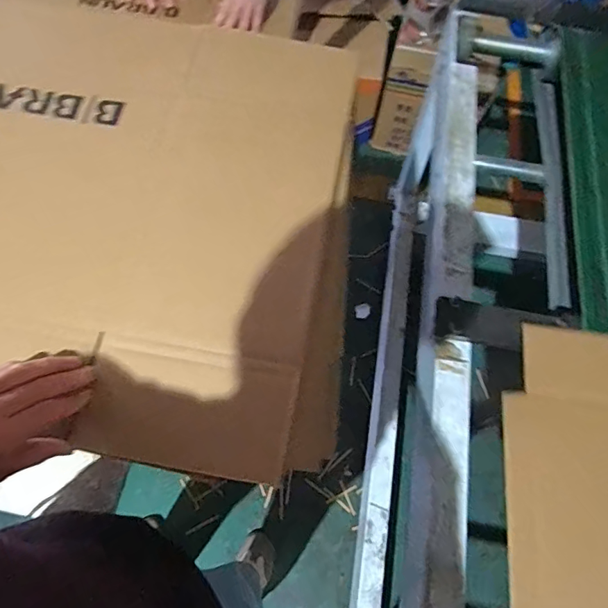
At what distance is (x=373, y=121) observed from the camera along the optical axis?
1.686 meters

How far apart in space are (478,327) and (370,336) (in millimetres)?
778

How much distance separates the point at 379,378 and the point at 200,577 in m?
0.830

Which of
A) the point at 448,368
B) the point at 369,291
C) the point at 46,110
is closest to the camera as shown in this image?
the point at 46,110

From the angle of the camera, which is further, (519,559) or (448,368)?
(448,368)

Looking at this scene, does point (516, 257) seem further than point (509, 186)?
No

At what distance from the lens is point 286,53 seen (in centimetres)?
50.4

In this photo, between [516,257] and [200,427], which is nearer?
[200,427]

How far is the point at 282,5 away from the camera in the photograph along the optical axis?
1.031 m

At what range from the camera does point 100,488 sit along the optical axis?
642mm

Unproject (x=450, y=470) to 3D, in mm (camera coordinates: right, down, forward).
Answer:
(194, 221, 597)

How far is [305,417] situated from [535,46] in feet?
3.153

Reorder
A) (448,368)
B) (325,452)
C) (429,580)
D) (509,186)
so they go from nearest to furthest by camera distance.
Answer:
(325,452)
(429,580)
(448,368)
(509,186)

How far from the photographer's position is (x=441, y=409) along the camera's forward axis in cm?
64.0

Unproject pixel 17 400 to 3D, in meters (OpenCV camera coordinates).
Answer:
(-0.225, 0.076, 0.354)

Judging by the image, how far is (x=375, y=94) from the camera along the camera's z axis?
158.0 cm

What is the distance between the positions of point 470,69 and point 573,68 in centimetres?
19.6

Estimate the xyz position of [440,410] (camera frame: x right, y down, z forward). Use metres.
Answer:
(0.193, 0.151, 0.640)

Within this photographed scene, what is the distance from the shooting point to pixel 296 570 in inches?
49.11

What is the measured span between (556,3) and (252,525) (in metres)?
1.450

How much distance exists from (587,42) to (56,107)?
94.1 centimetres

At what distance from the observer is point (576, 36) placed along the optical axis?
0.882 m

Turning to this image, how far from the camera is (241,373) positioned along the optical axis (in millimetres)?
403
